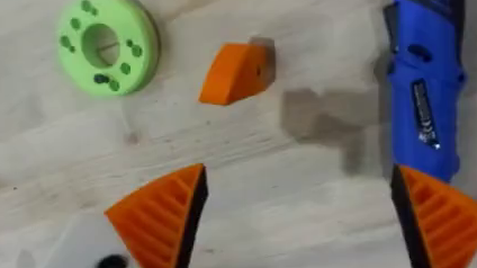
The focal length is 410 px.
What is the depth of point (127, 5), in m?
0.343
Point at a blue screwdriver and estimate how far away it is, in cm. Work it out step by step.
Position in the image: (424, 63)
Edge pixels: (389, 69), (462, 68)
Apparent size = sqrt((462 - 389)^2 + (69 - 68)^2) = 73 px
True size ≈ 5.0 cm
Distance from the camera = focal length * true size / apparent size = 410 * 5.0 / 73 = 28.1 cm
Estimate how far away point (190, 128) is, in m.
0.377
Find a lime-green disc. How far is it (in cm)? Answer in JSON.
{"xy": [107, 44], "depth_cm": 37.4}
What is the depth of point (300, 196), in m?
0.371
